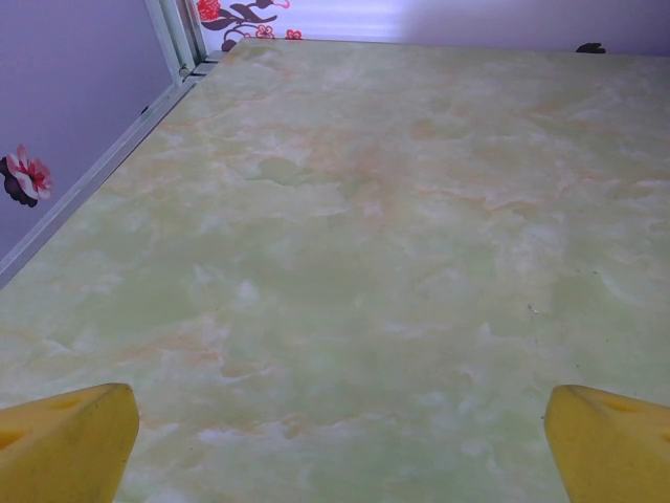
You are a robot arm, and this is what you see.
<question>How far is the point at (27, 248) from me, looking through this camera?
Options: 62 mm | 273 mm | 131 mm | 571 mm</question>
<answer>273 mm</answer>
<question>Not the pixel distance, the real one: how far is the point at (581, 128) from the point at (509, 261)?
Options: 147 mm | 303 mm | 71 mm</question>
<answer>147 mm</answer>
<question>Estimate the distance that separates the point at (393, 24) and the point at (326, 376).
Options: 358 mm | 1579 mm | 170 mm | 752 mm</question>
<answer>358 mm</answer>
<question>How far into the scene is the point at (420, 197), counting from the camera?
Options: 1219 mm | 423 mm | 718 mm | 249 mm</question>
<answer>249 mm</answer>
